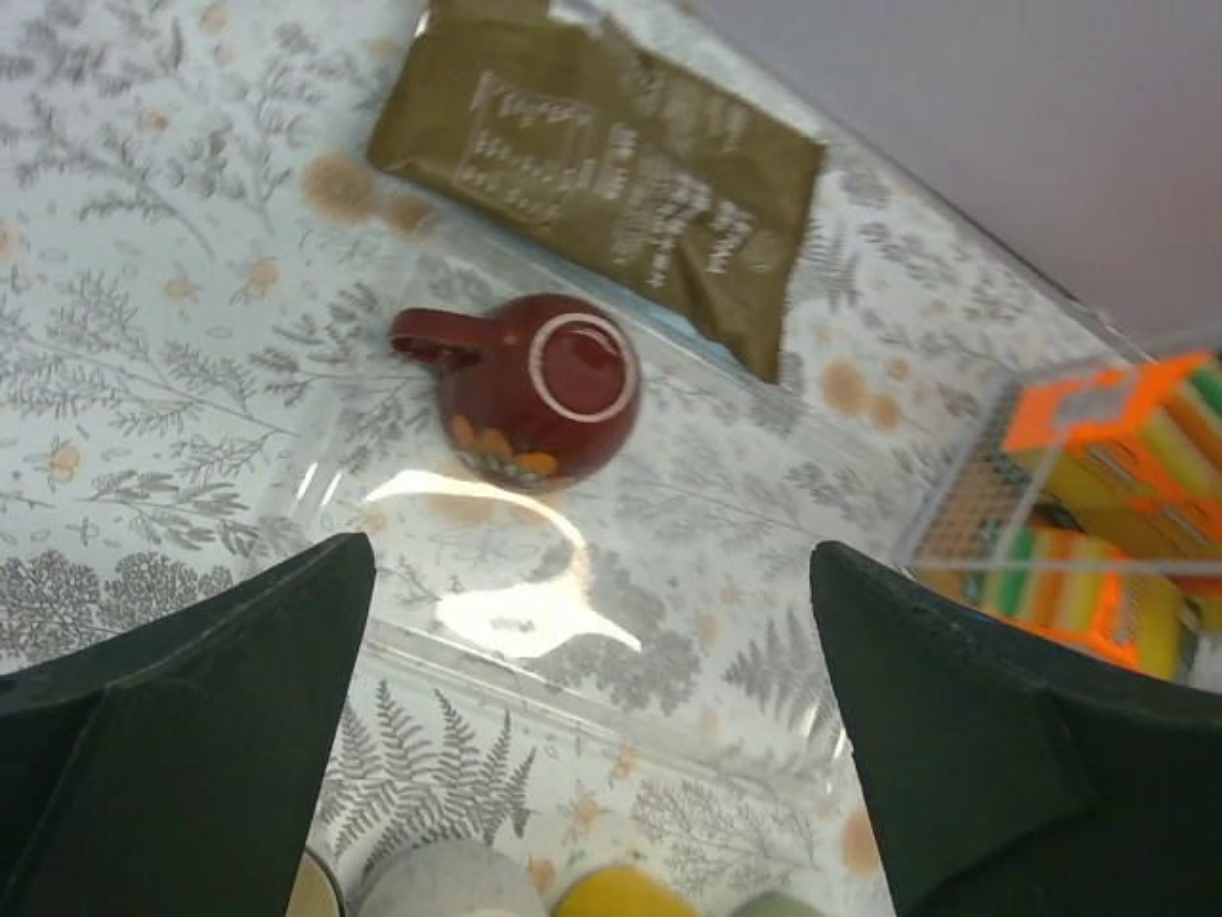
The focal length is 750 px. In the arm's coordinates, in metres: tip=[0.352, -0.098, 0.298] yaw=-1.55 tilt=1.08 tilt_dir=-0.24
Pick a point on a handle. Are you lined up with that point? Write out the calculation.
Handle: at (430, 335)
Spot straight below the gripper: (366, 563)
Gap right in the picture: about 0.017 m
Gap up in the picture: about 0.114 m
Picture right, in the arm's axes = (cos(yaw), sin(yaw)) = (cos(-1.55), sin(-1.55)) = (0.021, -1.000)
Picture up, in the arm's axes = (-sin(yaw), cos(yaw)) = (1.000, 0.021)
Move = gap right * picture right + gap up * picture up = 0.017 * (0.021, -1.000) + 0.114 * (1.000, 0.021) = (0.114, -0.015) m
Target = tip + move = (0.352, -0.098) + (0.114, -0.015) = (0.466, -0.113) m
Length of the move = sqrt(0.114^2 + (-0.015)^2) = 0.115 m
Lined up (within 0.02 m)? 0.115 >= 0.02, so no
